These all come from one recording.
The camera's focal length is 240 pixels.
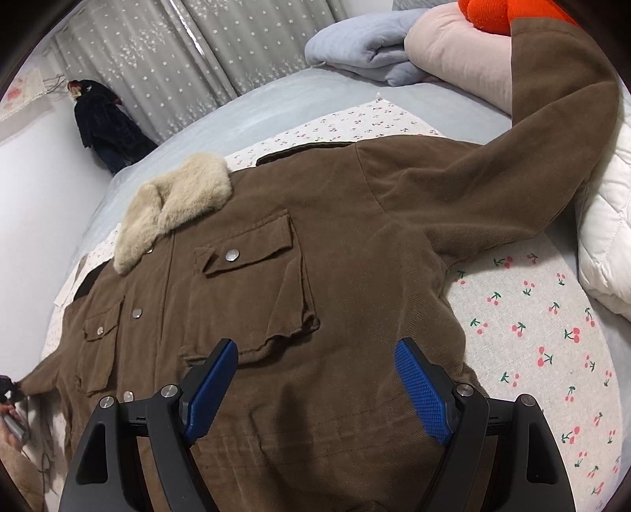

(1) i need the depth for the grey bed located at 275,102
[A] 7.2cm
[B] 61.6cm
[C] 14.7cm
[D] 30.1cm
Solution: B
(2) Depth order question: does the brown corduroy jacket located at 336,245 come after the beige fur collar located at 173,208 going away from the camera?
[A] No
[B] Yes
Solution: A
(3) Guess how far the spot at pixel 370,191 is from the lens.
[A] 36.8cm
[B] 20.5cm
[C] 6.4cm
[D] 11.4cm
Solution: B
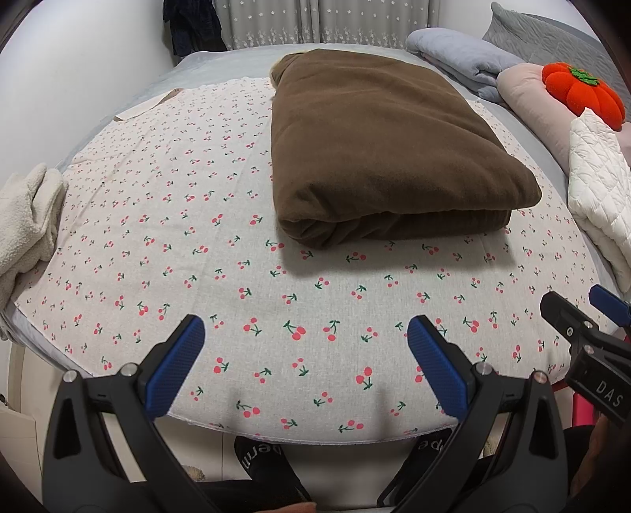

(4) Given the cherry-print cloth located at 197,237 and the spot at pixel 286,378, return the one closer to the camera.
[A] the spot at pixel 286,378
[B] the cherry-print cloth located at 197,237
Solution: A
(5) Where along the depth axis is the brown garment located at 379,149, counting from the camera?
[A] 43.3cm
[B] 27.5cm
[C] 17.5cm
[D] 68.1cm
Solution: C
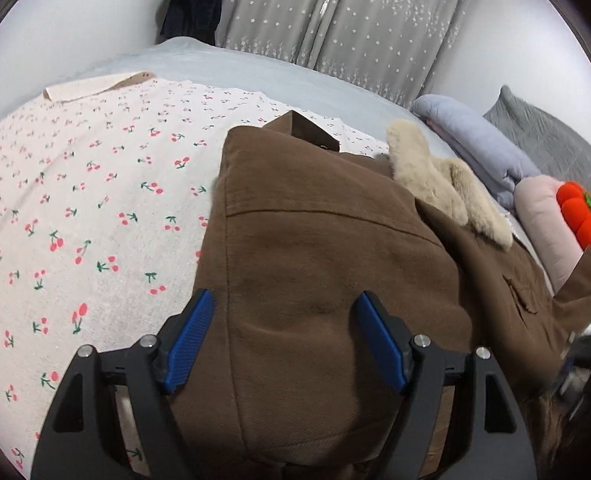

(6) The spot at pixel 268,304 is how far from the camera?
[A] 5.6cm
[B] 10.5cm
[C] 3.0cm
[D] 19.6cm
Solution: B
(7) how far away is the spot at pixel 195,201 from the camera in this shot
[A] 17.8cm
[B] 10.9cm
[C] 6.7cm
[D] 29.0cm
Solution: A
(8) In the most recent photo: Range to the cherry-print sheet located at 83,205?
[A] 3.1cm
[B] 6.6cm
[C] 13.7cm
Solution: C
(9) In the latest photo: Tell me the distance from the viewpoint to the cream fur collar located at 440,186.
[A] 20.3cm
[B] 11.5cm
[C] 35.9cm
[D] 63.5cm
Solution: A
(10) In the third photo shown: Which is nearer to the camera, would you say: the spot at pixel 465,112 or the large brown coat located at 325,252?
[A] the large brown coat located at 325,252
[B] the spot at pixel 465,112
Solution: A
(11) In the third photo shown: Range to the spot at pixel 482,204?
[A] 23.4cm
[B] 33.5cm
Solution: A
